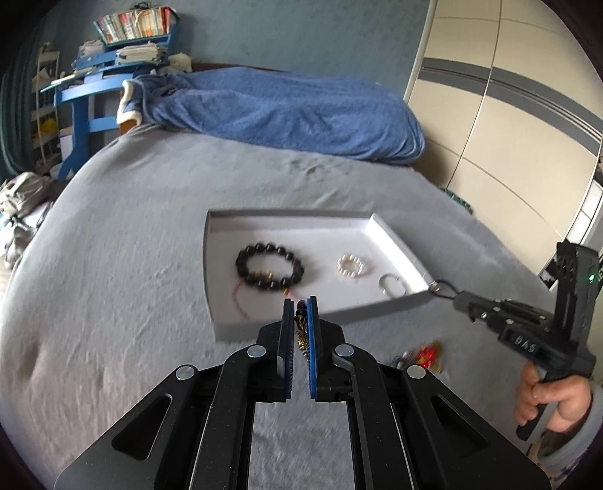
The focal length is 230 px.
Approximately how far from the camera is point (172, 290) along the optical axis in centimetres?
23.4

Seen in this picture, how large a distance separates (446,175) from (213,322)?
1.73 m

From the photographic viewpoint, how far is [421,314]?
0.29 meters

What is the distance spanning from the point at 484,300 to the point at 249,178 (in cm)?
49.4

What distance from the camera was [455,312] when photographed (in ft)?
1.00

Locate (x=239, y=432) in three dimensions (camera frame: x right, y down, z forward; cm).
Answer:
(-1.4, 4.2, 4.0)

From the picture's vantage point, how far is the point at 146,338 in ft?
0.59

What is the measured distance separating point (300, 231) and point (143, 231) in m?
0.25

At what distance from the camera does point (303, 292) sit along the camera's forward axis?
0.28 meters

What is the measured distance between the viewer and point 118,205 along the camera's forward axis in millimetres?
319

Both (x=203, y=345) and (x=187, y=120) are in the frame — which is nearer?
(x=203, y=345)

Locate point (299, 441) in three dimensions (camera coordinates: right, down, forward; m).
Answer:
(-0.001, 0.159, 0.143)

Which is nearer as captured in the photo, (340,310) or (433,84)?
(340,310)

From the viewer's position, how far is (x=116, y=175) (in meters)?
0.38

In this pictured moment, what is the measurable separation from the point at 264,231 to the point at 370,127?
814 mm

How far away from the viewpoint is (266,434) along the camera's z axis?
0.471 feet

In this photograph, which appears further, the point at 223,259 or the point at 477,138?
the point at 477,138

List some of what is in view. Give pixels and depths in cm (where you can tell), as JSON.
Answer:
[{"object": "white tray", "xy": [320, 242], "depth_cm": 36.7}, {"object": "blue blanket", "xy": [286, 109], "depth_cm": 82.1}, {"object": "thin silver bangle", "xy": [392, 285]}, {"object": "black bead bracelet", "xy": [270, 270]}, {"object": "pearl bracelet", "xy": [351, 267]}]
